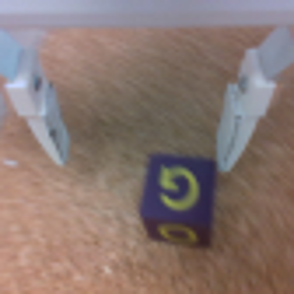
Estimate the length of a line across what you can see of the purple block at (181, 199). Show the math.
True size ~ 3.1 cm
Opposite edges: (146, 197), (212, 202)
Apparent size = sqrt((212 - 146)**2 + (202 - 197)**2) = 66 px
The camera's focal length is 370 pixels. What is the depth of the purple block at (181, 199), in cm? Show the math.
Distance = focal length * true size / apparent size = 370 * 3.1 / 66 = 17.4 cm
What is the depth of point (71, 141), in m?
0.243
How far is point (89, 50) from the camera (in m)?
0.286
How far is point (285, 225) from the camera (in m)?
0.198
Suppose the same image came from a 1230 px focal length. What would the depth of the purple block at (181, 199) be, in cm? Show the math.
Distance = focal length * true size / apparent size = 1230 * 3.1 / 66 = 57.8 cm
